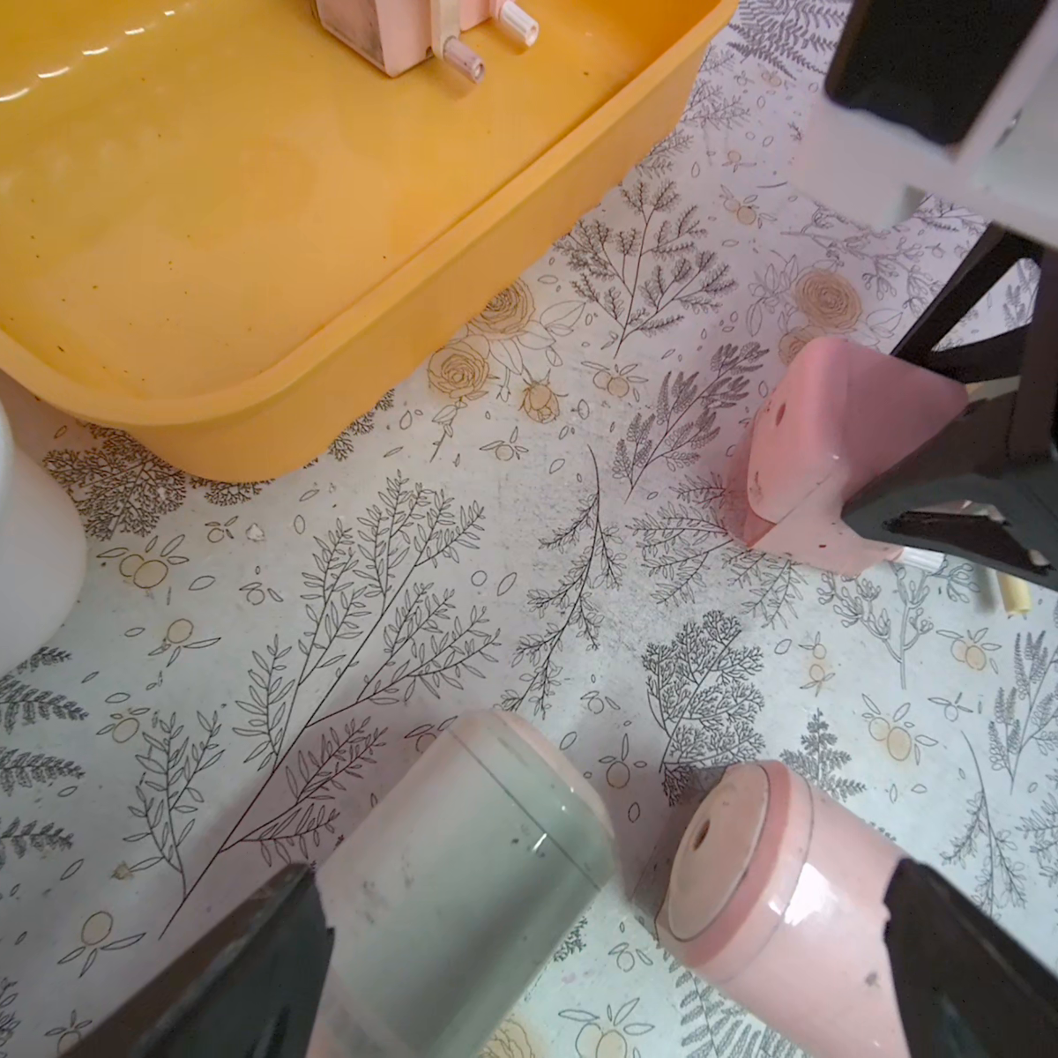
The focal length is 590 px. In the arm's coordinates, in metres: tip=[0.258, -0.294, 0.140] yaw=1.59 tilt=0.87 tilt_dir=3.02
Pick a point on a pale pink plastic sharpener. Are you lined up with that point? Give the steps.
Pale pink plastic sharpener: pixel (761, 879)
Spot straight below the gripper: (588, 857)
Error right in the image ≈ 0.040 m
Error up in the image ≈ -0.005 m
Image right, in the arm's axes = (cos(yaw), sin(yaw)) = (cos(1.59), sin(1.59)) = (-0.019, 1.000)
Image up, in the arm's axes = (-sin(yaw), cos(yaw)) = (-1.000, -0.019)
Move = error right × image right + error up × image up = 0.040 × (-0.019, 1.000) + (-0.005) × (-1.000, -0.019) = (0.004, 0.040) m
Target = tip + move = (0.258, -0.294) + (0.004, 0.040) = (0.262, -0.254) m
Distance to move = √(0.004² + 0.040²) = 0.040 m
Lined up (within 0.02 m)? 0.040 ≥ 0.02, so no
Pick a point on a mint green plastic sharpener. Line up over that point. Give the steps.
Mint green plastic sharpener: pixel (465, 853)
Spot straight below the gripper: (588, 857)
Error right in the image ≈ -0.027 m
Error up in the image ≈ 0.002 m
Image right, in the arm's axes = (cos(yaw), sin(yaw)) = (cos(1.59), sin(1.59)) = (-0.019, 1.000)
Image up, in the arm's axes = (-sin(yaw), cos(yaw)) = (-1.000, -0.019)
Move = error right × image right + error up × image up = -0.027 × (-0.019, 1.000) + 0.002 × (-1.000, -0.019) = (-0.001, -0.027) m
Target = tip + move = (0.258, -0.294) + (-0.001, -0.027) = (0.257, -0.321) m
Distance to move = √((-0.001)² + (-0.027)²) = 0.027 m
Lined up before moving (within 0.02 m)? 0.027 ≥ 0.02, so no
